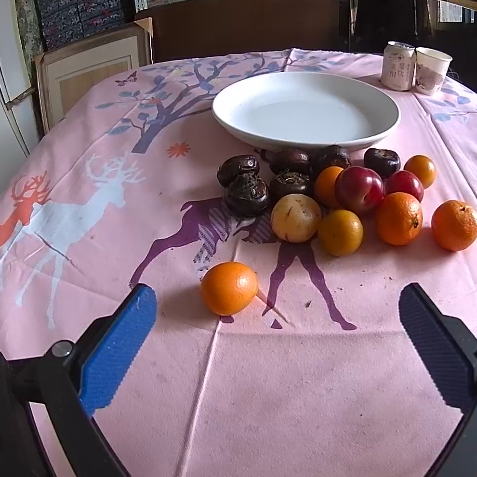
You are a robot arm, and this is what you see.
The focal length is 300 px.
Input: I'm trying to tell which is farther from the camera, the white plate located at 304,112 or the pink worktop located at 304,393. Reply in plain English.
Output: The farther one is the white plate.
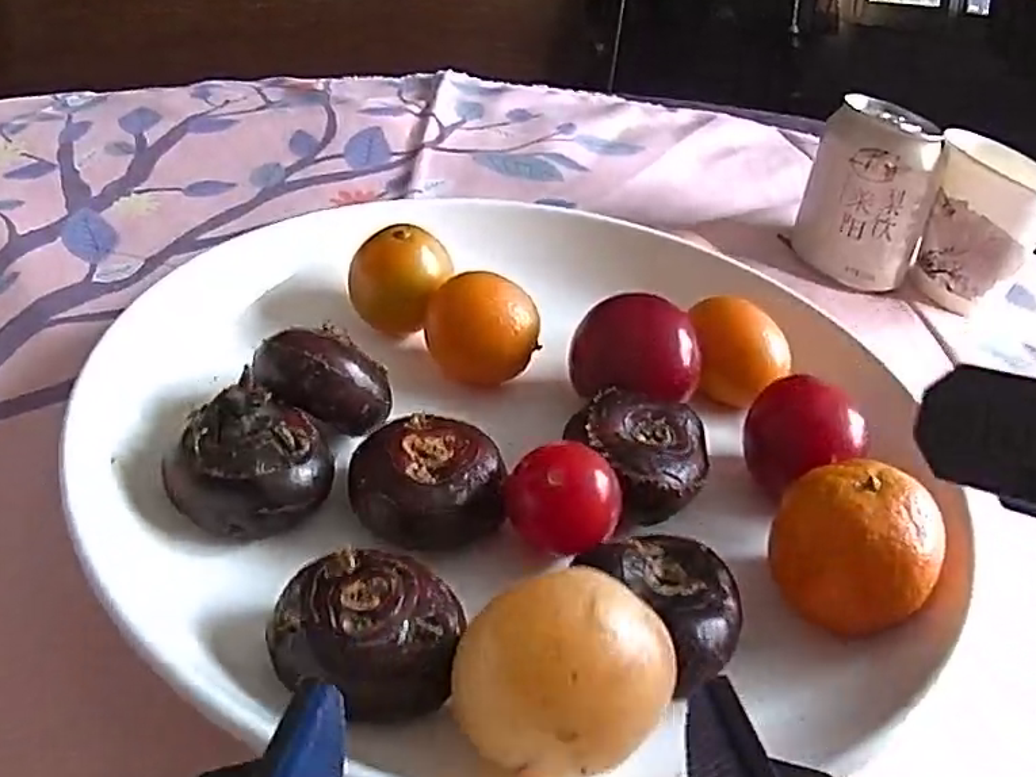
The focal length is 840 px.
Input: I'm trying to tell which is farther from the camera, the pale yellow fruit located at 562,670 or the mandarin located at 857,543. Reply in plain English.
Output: The farther one is the mandarin.
